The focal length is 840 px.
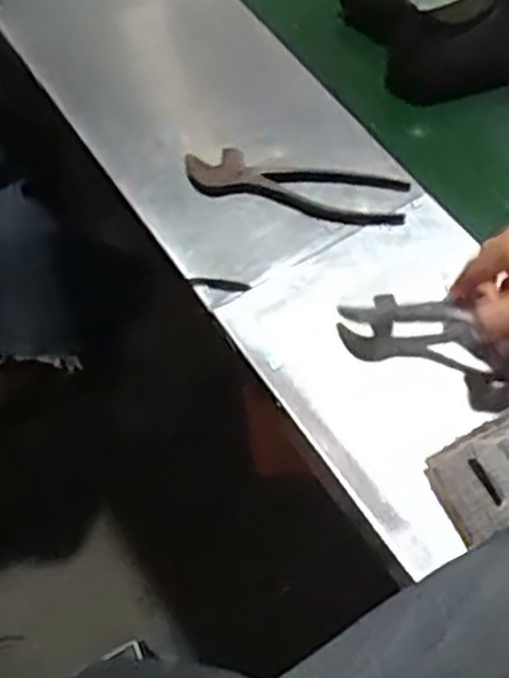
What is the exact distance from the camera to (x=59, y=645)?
1.318 meters

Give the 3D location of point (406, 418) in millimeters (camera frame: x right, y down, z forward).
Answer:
(115, 60, 621)

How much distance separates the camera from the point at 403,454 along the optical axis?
0.601 meters

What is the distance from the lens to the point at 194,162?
0.772 meters

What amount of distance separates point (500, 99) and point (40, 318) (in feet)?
1.887

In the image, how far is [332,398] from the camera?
640 millimetres

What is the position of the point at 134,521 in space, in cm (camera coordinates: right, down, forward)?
(-18.0, 28.5, 134.5)

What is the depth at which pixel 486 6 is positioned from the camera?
0.790m

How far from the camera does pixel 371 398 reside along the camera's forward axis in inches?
25.11

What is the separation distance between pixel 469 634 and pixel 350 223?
39.9cm

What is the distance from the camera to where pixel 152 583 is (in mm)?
1340

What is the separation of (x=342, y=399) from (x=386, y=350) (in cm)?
5.8

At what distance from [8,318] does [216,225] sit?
35.8cm

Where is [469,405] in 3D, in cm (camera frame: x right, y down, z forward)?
(16.4, 5.1, 62.2)

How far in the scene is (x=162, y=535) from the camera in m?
1.363

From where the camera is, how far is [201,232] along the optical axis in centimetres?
74.4

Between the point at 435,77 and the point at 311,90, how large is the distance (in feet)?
0.410
